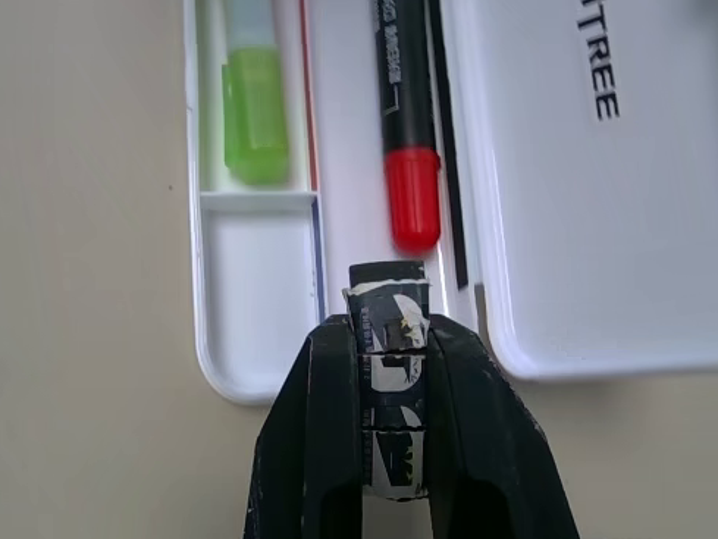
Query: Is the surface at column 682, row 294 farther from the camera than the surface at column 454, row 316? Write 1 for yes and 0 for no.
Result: 0
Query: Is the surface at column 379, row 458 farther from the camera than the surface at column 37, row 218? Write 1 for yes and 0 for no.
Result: 0
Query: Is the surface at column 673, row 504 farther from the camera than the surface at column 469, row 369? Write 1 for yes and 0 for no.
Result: 1
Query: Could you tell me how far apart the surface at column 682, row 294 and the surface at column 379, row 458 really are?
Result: 3.3 in.
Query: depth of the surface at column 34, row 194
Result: 6.7 in.
